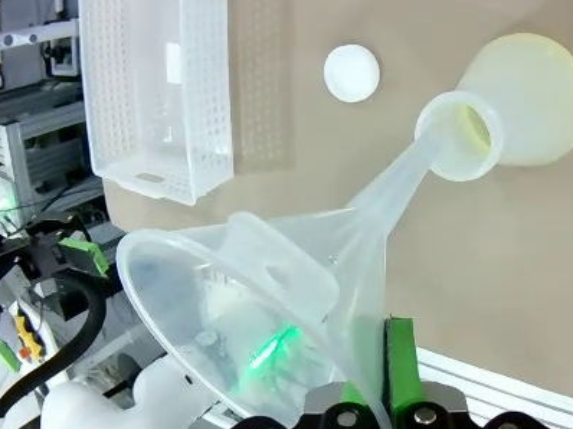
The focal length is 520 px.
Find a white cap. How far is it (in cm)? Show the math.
Position in the image: (352, 66)
Edges: (352, 45), (352, 101)
Size in the image = 101 − 45 = 56 px
Real size ≈ 5.2 cm
Depth = focal length × real size ÷ size in the image = 520 × 5.2 ÷ 56 = 48.3 cm
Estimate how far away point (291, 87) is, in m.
0.514
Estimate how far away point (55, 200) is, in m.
1.494
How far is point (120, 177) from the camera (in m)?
0.606
